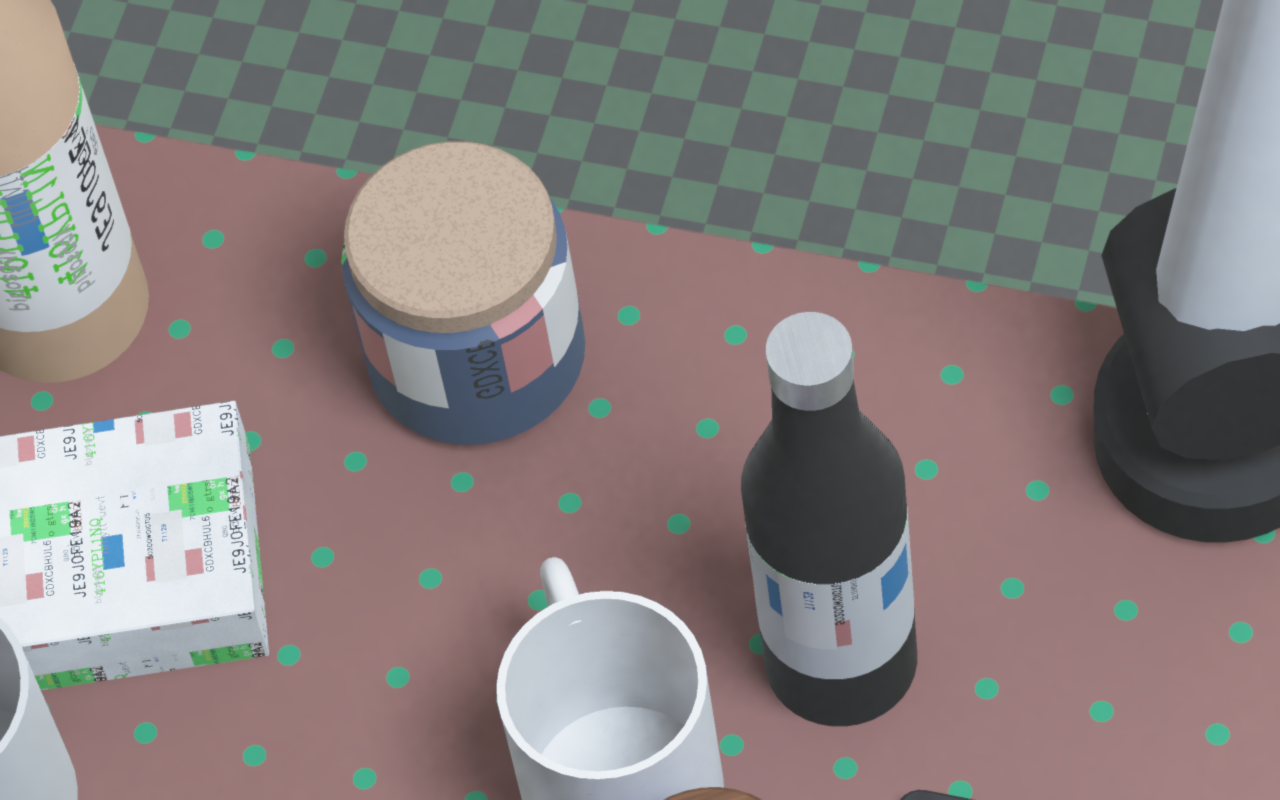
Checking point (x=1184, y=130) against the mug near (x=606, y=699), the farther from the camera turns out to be point (x=1184, y=130).
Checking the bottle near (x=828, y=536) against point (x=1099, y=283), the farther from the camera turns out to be point (x=1099, y=283).
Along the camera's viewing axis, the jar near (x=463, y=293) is 5.7 ft out.
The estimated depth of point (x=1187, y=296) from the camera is 5.4 ft.
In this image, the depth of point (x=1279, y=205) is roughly 5.2 ft.
